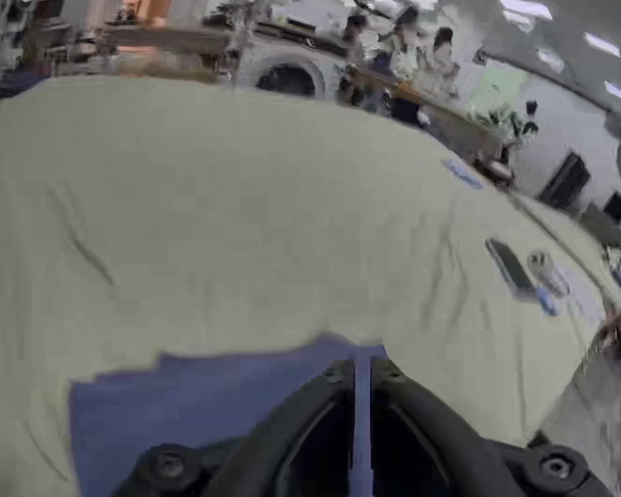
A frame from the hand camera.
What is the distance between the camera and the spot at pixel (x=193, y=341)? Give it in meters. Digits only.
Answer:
0.201
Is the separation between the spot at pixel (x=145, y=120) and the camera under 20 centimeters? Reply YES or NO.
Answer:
NO
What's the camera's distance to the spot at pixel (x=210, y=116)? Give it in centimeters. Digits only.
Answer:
56.3
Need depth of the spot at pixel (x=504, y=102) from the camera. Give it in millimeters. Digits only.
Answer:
3488
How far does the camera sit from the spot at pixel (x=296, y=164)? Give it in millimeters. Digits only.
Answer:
478
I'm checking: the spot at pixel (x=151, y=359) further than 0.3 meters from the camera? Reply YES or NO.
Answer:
NO
